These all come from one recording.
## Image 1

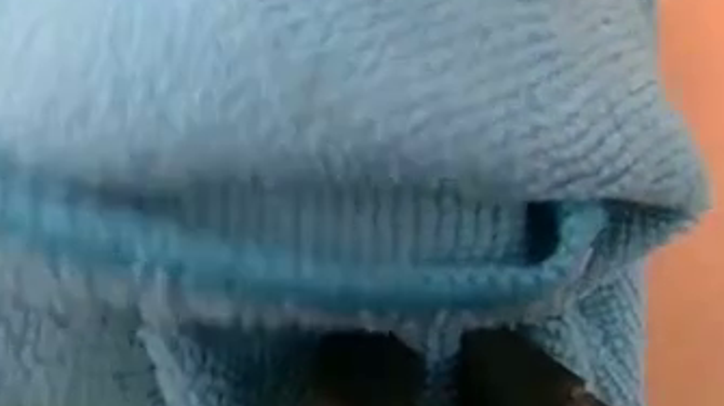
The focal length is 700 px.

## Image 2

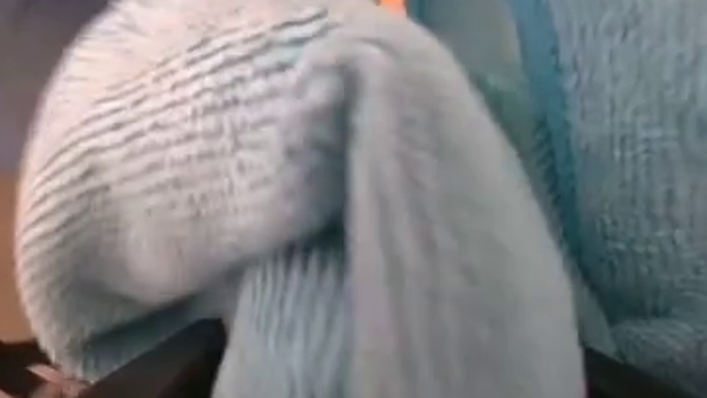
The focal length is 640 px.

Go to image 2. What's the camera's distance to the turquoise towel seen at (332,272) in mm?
About 78 millimeters.

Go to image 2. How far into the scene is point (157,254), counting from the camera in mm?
About 87 millimeters from the camera.

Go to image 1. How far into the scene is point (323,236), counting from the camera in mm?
Depth: 92 millimeters.

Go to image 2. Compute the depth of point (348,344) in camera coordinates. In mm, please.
75 millimeters, roughly.

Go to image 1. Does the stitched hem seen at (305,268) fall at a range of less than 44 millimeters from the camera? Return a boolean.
false

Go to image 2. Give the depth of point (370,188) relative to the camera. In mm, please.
73 millimeters, roughly.

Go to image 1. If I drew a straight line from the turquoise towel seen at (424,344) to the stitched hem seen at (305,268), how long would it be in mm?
~18 millimeters

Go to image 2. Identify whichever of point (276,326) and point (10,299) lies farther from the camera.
Probably point (10,299).

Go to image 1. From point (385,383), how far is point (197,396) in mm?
Just about 32 millimeters.

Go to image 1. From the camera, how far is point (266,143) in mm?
Maybe 87 millimeters.

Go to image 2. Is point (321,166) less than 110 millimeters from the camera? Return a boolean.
true

